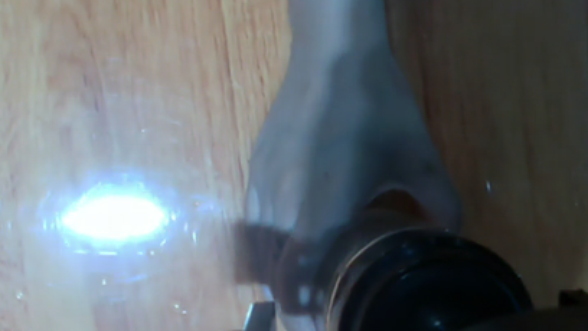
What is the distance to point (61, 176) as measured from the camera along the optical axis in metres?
0.296

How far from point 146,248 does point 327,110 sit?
0.108m

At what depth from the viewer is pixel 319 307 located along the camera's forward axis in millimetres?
241

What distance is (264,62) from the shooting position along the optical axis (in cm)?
30.6

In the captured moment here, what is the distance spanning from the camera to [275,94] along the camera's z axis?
30.7 cm

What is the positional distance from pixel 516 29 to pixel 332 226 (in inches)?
5.78

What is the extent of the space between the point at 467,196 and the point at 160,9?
0.562ft

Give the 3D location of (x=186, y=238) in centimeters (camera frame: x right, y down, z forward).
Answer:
(-5.0, 3.4, 30.3)

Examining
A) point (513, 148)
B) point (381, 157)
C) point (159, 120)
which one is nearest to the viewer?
point (381, 157)

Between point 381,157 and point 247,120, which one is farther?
point 247,120

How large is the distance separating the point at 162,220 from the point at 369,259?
0.126 meters

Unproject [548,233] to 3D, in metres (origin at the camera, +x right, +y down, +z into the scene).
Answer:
(0.126, 0.034, 0.323)

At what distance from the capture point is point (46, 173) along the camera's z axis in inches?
11.62

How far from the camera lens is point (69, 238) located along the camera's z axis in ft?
0.974

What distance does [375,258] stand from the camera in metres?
0.207

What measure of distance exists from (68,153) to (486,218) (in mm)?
200

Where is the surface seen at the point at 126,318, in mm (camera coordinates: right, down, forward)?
(-77, 70, 300)

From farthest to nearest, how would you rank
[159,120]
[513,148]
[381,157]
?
[513,148]
[159,120]
[381,157]

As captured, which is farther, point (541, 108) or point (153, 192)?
point (541, 108)

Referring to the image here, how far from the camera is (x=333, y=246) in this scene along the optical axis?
248 mm

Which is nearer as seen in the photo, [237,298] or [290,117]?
[290,117]

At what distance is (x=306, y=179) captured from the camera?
0.856 feet

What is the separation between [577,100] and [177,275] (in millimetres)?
213
